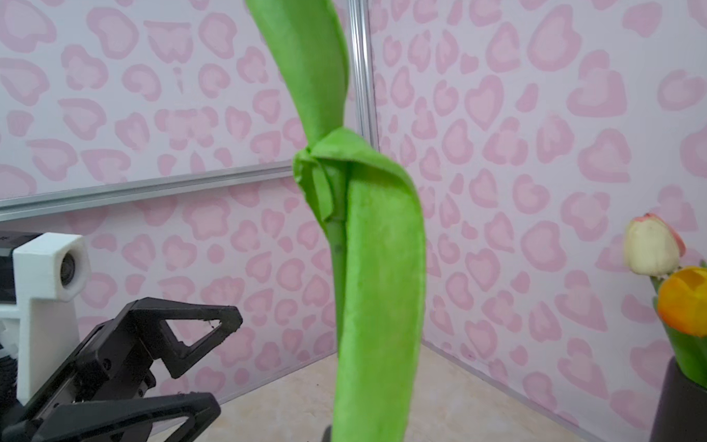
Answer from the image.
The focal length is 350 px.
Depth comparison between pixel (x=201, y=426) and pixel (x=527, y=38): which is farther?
Pixel (x=527, y=38), I'd say.

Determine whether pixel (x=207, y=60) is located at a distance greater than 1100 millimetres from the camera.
No.

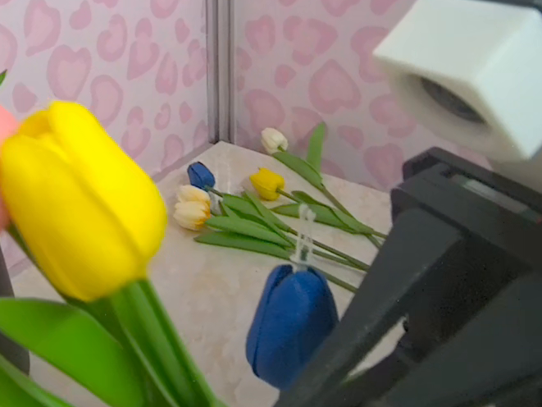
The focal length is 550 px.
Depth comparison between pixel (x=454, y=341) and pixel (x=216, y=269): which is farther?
Pixel (x=216, y=269), I'd say.

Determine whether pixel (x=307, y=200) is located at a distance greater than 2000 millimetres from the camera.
No.

